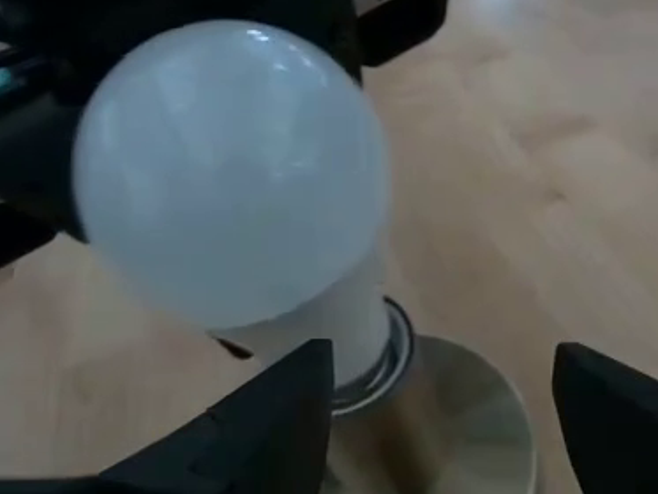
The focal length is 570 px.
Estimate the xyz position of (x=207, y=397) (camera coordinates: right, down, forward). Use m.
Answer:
(-0.052, 0.065, 0.253)

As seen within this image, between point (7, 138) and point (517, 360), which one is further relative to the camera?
point (517, 360)

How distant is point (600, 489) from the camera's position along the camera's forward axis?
8.6 cm

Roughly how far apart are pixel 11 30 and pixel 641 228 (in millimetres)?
241

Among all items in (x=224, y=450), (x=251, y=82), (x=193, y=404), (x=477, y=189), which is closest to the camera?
(x=224, y=450)

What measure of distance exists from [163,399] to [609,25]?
348 mm

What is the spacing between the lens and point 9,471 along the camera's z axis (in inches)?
10.16

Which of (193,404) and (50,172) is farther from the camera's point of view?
(193,404)

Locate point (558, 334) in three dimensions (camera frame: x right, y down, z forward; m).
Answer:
(0.091, 0.034, 0.219)

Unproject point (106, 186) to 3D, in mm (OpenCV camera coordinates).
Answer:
(-36, -10, 97)

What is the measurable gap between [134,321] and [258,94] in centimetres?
23.3

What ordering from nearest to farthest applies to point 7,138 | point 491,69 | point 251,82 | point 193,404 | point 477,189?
point 251,82 < point 7,138 < point 193,404 < point 477,189 < point 491,69

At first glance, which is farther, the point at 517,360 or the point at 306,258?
the point at 517,360

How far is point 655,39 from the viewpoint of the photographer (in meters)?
0.34

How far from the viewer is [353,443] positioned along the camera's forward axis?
0.16 m

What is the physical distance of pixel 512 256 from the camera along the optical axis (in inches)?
9.99

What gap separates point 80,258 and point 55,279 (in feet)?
0.06

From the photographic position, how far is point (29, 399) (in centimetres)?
28.6

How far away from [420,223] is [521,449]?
12.8 centimetres

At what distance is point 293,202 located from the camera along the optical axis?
0.10 m

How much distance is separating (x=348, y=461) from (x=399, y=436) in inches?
0.73

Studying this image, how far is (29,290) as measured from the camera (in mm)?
348

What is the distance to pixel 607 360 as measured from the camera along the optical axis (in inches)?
3.60
